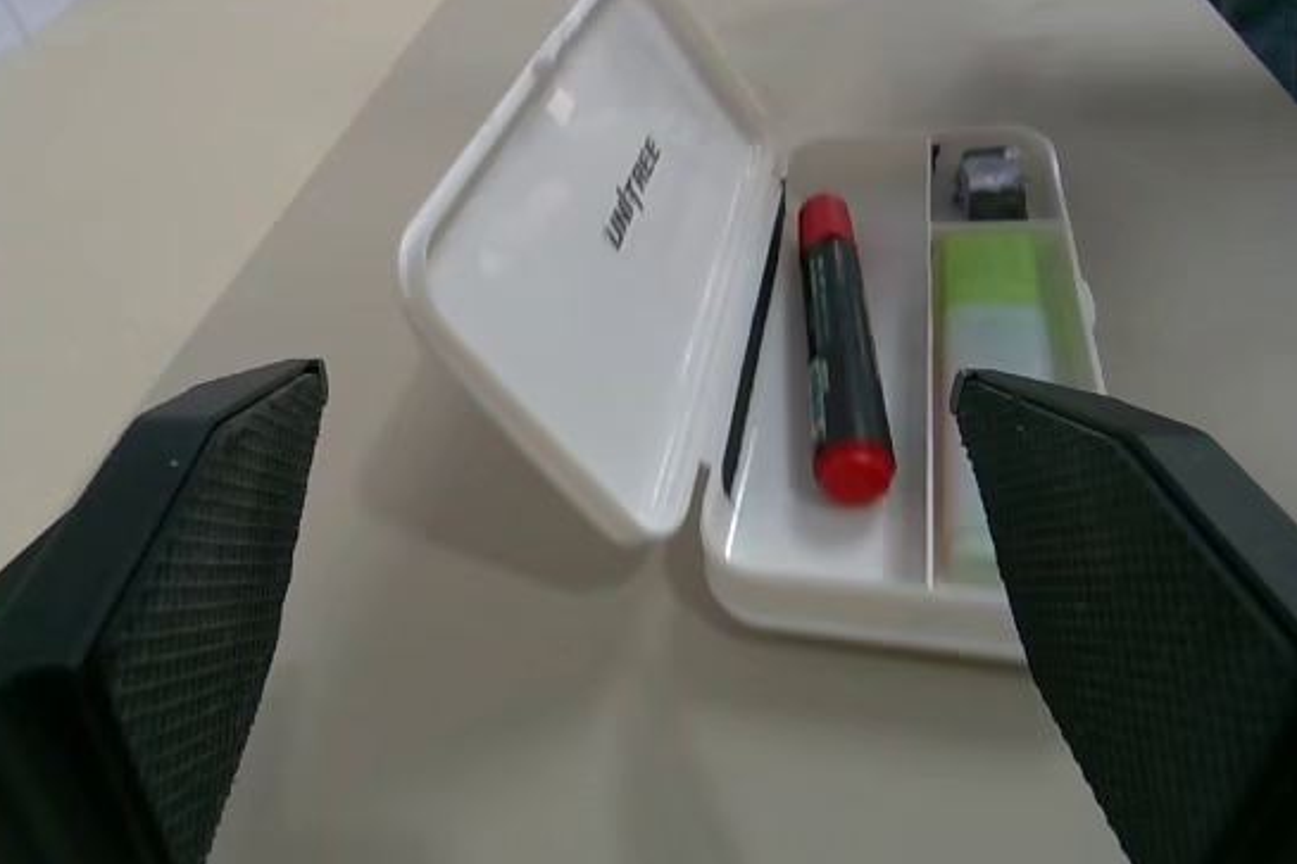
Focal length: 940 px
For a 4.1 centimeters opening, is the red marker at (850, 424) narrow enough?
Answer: yep
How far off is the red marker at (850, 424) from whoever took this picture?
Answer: 21 centimeters
